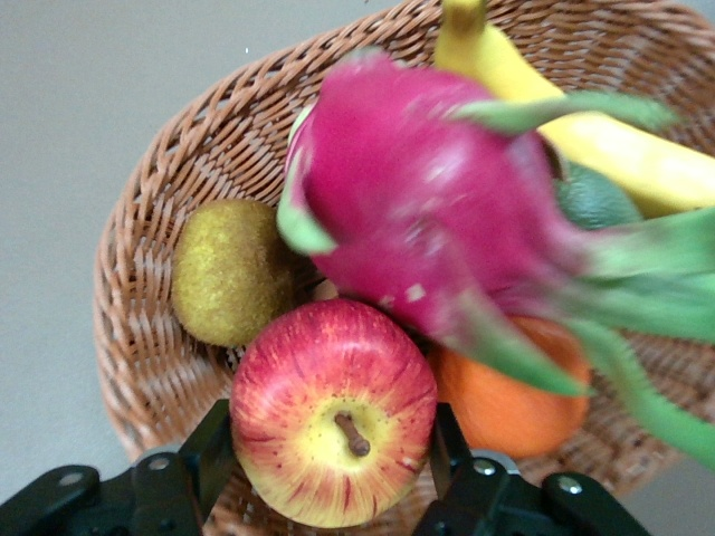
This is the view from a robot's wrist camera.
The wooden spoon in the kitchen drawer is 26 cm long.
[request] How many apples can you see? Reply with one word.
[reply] One
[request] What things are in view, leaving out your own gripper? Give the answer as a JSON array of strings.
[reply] ["wicker basket", "dragon fruit", "apple", "brown kiwi-like fruit", "orange fruit", "banana", "dark green fruit"]
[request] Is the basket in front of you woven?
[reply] Yes, the basket is woven.
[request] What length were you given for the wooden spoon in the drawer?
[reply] 26 cm
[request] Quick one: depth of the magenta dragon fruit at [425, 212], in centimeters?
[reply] 11.1
